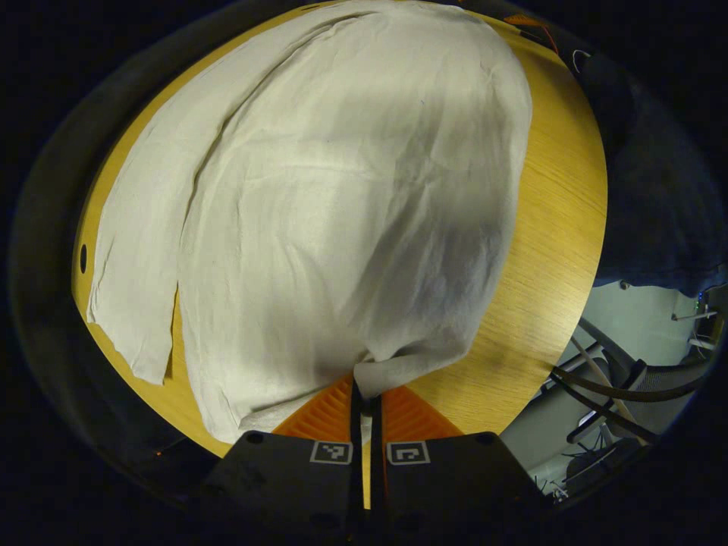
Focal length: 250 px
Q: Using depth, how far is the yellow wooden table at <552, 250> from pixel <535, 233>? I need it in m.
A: 0.019 m.
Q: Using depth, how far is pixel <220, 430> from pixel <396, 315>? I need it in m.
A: 0.240 m.
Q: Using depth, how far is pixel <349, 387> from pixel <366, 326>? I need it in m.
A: 0.042 m.
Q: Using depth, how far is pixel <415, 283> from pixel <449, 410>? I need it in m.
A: 0.115 m.
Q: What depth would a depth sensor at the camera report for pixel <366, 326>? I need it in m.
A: 0.140 m.
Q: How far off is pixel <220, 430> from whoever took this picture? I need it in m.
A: 0.171 m.
